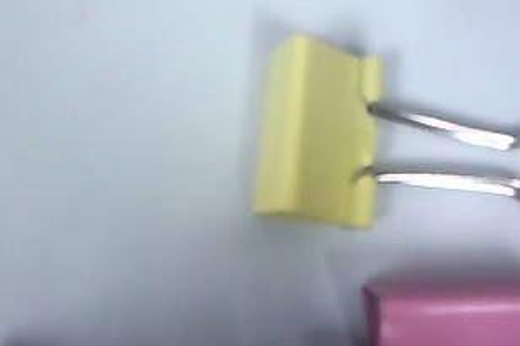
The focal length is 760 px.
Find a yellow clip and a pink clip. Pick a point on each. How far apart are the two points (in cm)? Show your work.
Yellow clip: at (318, 144), depth ≈ 9.9 cm
Pink clip: at (468, 343), depth ≈ 9.3 cm
Difference across the image ≈ 2.9 cm
Depth difference = 9.9 - 9.3 = 0.6 cm
Distance = sqrt(difference across the image^2 + depth difference^2) = sqrt(2.9^2 + 0.6^2) = 3.0 cm
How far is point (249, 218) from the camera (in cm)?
10.4
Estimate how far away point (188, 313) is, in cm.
10.1
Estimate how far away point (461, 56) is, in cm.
10.8
